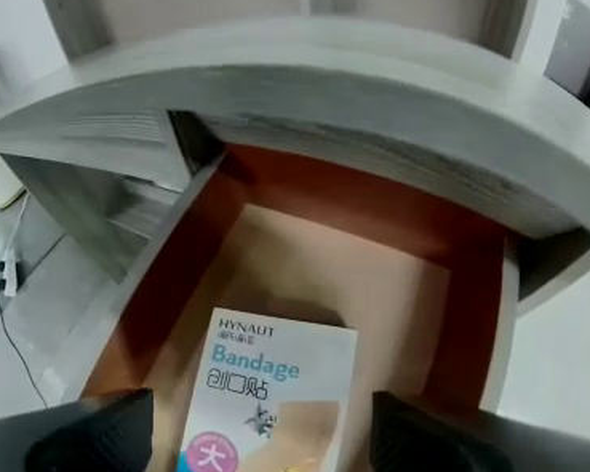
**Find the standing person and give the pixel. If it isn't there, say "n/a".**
n/a

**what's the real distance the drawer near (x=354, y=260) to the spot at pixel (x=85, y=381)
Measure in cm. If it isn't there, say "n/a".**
17.8 centimeters

